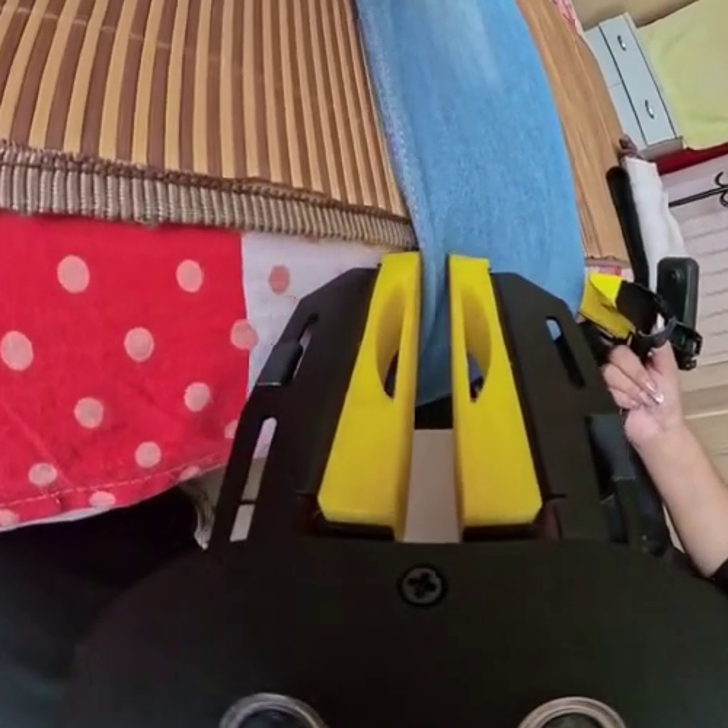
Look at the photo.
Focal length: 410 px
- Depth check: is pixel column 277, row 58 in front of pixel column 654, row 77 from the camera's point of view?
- Yes
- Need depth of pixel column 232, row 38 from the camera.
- About 12.7 centimetres
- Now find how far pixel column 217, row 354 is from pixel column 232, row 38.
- About 12.3 centimetres
